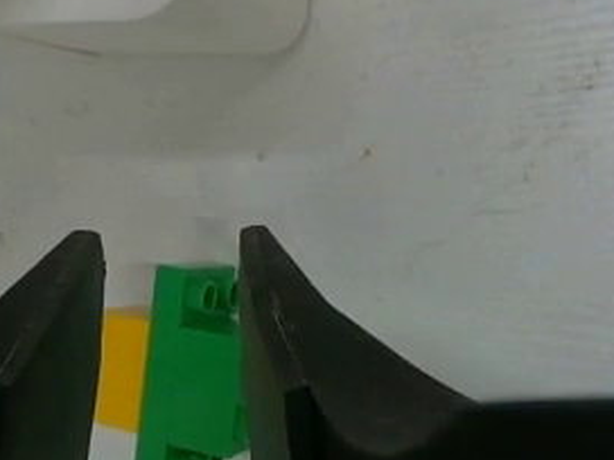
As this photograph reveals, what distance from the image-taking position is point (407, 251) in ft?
0.834

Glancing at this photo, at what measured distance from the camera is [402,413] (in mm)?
76

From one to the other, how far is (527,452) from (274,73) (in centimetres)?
24.2

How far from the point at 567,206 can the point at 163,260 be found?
0.122 m

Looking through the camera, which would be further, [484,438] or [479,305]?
[479,305]

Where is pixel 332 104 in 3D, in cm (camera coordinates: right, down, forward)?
(0.7, -3.7, 26.2)

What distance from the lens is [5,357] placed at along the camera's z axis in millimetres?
89

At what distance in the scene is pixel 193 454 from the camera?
25.2 cm

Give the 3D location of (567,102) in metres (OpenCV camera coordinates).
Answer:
(0.067, -0.034, 0.239)

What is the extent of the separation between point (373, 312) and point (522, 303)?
0.132 ft

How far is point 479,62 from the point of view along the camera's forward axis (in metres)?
0.247

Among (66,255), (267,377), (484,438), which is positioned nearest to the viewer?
(484,438)

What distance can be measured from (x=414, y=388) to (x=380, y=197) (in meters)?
0.175

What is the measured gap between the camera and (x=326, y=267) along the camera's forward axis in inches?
10.35

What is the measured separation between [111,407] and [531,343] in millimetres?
115

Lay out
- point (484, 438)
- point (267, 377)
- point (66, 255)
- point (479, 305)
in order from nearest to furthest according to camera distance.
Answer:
point (484, 438) → point (267, 377) → point (66, 255) → point (479, 305)

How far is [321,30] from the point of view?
0.263 m

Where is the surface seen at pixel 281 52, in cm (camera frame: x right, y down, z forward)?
(-0.8, -5.4, 26.9)

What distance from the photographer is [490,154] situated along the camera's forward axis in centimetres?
24.6

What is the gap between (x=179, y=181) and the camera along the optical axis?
0.923 ft

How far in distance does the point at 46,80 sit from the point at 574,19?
17.3cm

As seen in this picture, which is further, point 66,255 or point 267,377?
point 66,255
